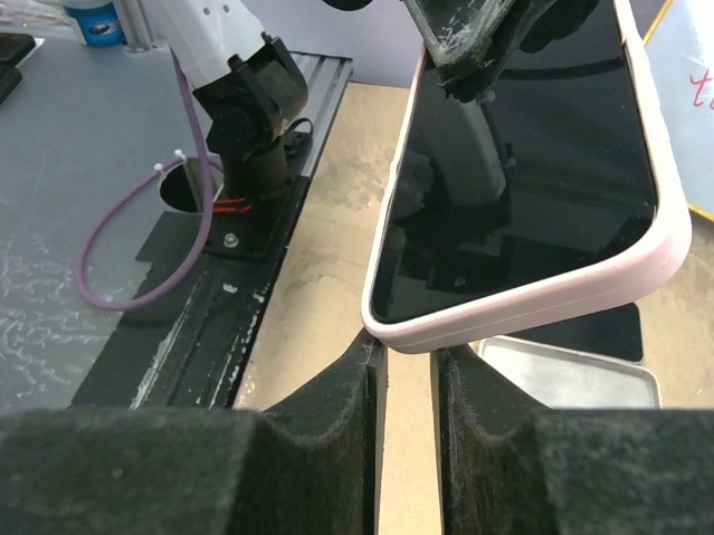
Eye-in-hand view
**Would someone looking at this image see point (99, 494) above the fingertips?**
No.

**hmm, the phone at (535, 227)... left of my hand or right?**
For the phone at (535, 227), it's right.

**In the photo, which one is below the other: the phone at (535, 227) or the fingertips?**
In the photo, the fingertips are below the phone at (535, 227).

